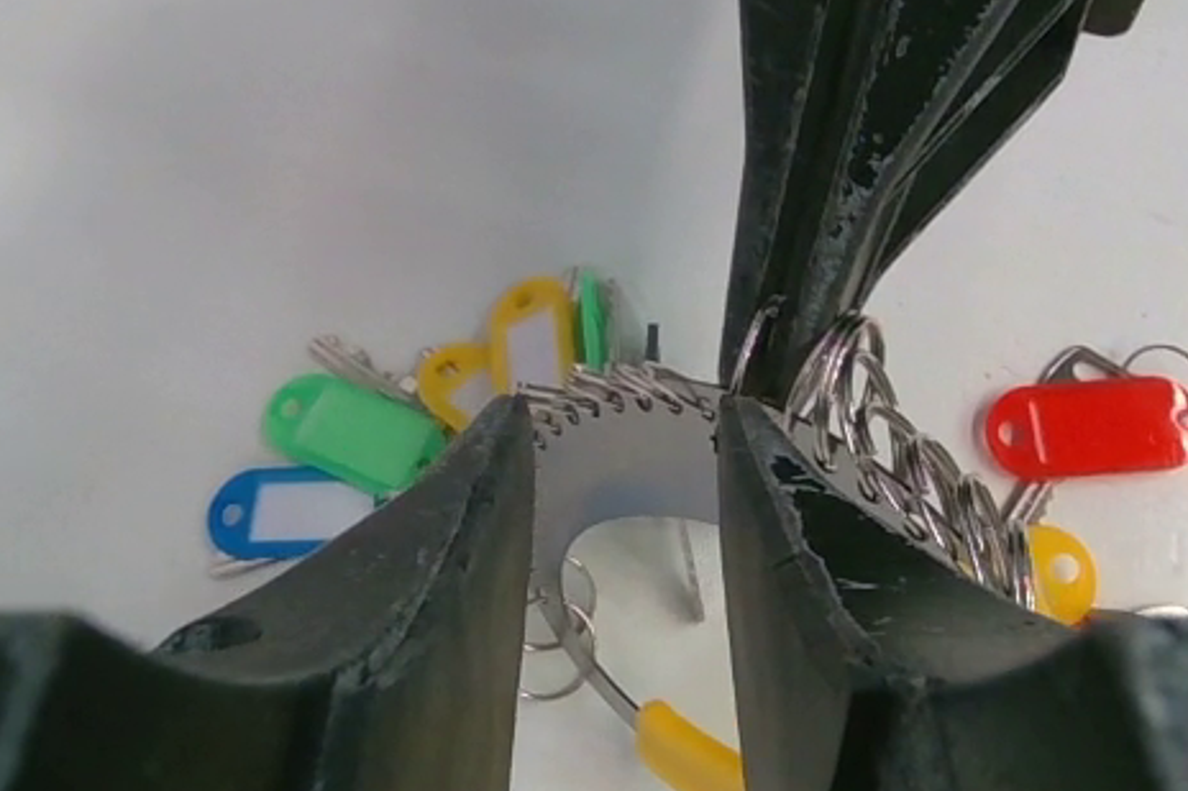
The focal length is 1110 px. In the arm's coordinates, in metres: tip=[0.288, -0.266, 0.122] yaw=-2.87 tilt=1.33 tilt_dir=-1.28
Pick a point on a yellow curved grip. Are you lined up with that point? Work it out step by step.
Yellow curved grip: pixel (695, 761)
Where the gripper would land if lowered vertically: (680, 586)
Gap right in the image ≈ 0.003 m
Gap up in the image ≈ -0.038 m
Image right, in the arm's axes = (cos(yaw), sin(yaw)) = (cos(-2.87), sin(-2.87)) = (-0.963, -0.268)
Image up, in the arm's axes = (-sin(yaw), cos(yaw)) = (0.268, -0.963)
Move = gap right * image right + gap up * image up = 0.003 * (-0.963, -0.268) + (-0.038) * (0.268, -0.963) = (-0.013, 0.036) m
Target = tip + move = (0.288, -0.266) + (-0.013, 0.036) = (0.275, -0.230) m
Distance to move = sqrt((-0.013)^2 + 0.036^2) = 0.038 m
Lined up (within 0.02 m)? 0.038 >= 0.02, so no
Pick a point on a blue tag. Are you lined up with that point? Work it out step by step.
Blue tag: pixel (280, 510)
Where the gripper would land if lowered vertically: (680, 586)
Gap right in the image ≈ -0.095 m
Gap up in the image ≈ 0.019 m
Image right, in the arm's axes = (cos(yaw), sin(yaw)) = (cos(-2.87), sin(-2.87)) = (-0.963, -0.268)
Image up, in the arm's axes = (-sin(yaw), cos(yaw)) = (0.268, -0.963)
Move = gap right * image right + gap up * image up = -0.095 * (-0.963, -0.268) + 0.019 * (0.268, -0.963) = (0.097, 0.007) m
Target = tip + move = (0.288, -0.266) + (0.097, 0.007) = (0.385, -0.259) m
Distance to move = sqrt(0.097^2 + 0.007^2) = 0.097 m
Lined up (within 0.02 m)? 0.097 >= 0.02, so no
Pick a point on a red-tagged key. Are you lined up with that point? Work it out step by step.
Red-tagged key: pixel (1115, 426)
Where the gripper would land if lowered vertically: (680, 586)
Gap right in the image ≈ 0.100 m
Gap up in the image ≈ 0.031 m
Image right, in the arm's axes = (cos(yaw), sin(yaw)) = (cos(-2.87), sin(-2.87)) = (-0.963, -0.268)
Image up, in the arm's axes = (-sin(yaw), cos(yaw)) = (0.268, -0.963)
Move = gap right * image right + gap up * image up = 0.100 * (-0.963, -0.268) + 0.031 * (0.268, -0.963) = (-0.088, -0.057) m
Target = tip + move = (0.288, -0.266) + (-0.088, -0.057) = (0.200, -0.323) m
Distance to move = sqrt((-0.088)^2 + (-0.057)^2) = 0.105 m
Lined up (within 0.02 m)? 0.105 >= 0.02, so no
